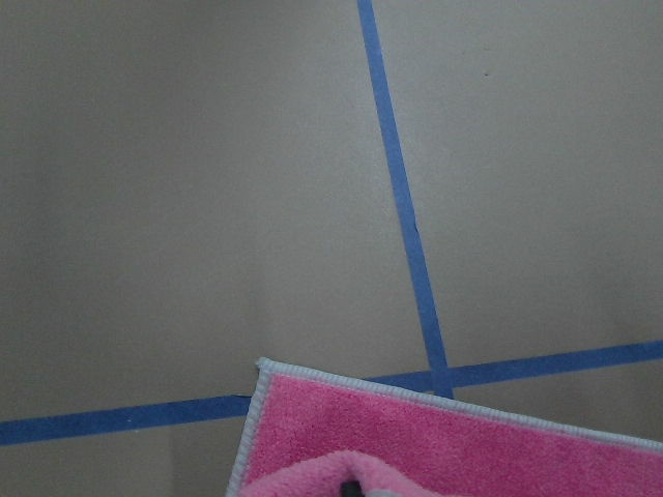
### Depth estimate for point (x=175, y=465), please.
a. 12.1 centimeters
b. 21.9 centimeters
b

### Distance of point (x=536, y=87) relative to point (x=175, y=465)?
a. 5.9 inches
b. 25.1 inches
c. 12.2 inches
c

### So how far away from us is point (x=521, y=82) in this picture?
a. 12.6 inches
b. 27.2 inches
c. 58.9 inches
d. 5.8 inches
a

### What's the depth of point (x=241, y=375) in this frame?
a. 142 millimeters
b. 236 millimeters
b

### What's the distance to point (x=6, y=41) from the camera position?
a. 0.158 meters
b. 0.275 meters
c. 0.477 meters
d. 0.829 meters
b

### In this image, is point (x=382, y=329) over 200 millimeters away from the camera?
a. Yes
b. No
a

